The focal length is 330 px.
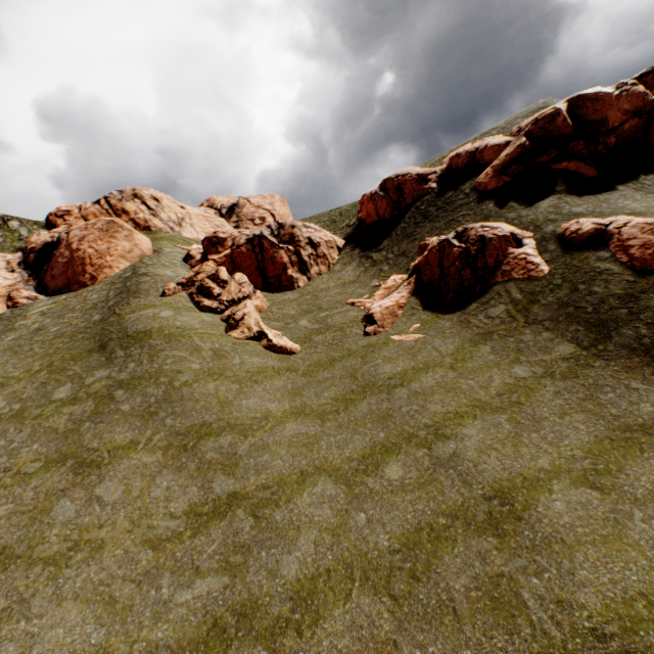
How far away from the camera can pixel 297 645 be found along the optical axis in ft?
24.6

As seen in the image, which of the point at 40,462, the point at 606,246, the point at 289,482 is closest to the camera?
the point at 289,482

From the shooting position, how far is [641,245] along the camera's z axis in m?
13.5

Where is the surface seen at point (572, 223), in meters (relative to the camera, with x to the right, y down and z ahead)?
(12.14, -5.12, 16.16)

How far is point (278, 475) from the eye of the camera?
1129 centimetres

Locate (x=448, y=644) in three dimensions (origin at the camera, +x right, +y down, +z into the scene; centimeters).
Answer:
(259, 678, 699)

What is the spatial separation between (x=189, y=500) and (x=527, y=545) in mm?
9987

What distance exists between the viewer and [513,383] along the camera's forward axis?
1244 cm

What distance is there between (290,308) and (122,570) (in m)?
16.8

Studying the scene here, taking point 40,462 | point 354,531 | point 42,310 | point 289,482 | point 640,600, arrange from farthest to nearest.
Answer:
point 42,310 > point 40,462 > point 289,482 > point 354,531 > point 640,600

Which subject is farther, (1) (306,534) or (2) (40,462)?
(2) (40,462)

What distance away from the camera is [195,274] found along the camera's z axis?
77.8ft

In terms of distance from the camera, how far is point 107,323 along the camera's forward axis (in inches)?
766

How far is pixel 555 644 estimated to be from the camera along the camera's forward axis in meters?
6.47

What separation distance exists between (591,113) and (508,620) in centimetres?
2666

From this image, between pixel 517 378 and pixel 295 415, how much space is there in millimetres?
8888

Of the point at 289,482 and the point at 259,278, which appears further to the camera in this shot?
the point at 259,278

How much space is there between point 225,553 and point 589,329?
15.1 meters

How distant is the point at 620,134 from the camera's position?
19203 mm

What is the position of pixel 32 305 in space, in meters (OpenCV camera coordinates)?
(-22.92, -1.71, 25.42)

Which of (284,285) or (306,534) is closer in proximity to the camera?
(306,534)

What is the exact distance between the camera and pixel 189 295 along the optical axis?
22.3 metres

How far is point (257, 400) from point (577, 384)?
40.8ft
